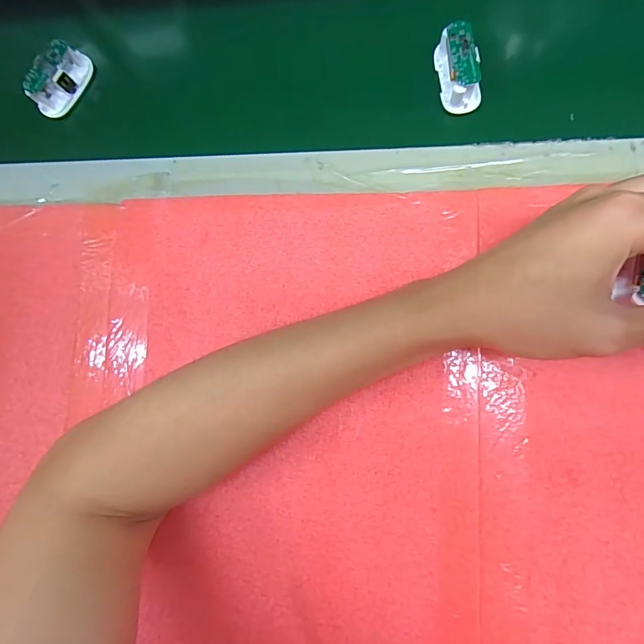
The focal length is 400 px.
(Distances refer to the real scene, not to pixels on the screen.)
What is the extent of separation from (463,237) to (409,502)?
0.178 metres

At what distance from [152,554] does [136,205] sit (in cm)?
25.1

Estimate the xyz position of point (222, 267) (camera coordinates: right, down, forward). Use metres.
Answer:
(-0.072, -0.039, 0.289)

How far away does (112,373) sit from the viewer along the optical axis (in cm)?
29.2

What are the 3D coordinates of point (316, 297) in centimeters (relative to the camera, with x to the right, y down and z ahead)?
(-0.4, -1.7, 28.1)

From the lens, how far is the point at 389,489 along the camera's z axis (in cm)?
26.1

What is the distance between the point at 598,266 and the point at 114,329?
30.3cm

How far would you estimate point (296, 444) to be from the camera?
272 millimetres

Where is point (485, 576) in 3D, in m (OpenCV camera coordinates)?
(0.101, 0.158, 0.248)

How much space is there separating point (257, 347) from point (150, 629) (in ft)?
0.694

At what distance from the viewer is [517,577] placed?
246 mm

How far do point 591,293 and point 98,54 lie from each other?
2.770ft

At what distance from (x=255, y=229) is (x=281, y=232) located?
1.9 centimetres

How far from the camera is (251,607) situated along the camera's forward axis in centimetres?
26.3

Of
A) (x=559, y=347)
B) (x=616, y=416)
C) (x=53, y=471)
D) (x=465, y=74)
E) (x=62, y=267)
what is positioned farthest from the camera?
(x=62, y=267)

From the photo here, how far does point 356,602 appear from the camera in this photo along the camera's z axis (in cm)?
25.6

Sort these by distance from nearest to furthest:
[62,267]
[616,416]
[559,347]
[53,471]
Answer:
[559,347] < [53,471] < [616,416] < [62,267]

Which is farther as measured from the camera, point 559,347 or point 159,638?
point 159,638

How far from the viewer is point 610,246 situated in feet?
0.588

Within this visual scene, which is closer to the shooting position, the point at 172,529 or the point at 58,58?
the point at 172,529

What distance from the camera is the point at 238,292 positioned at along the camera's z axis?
287 mm

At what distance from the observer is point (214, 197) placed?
29.6cm

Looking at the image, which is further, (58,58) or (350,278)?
(58,58)
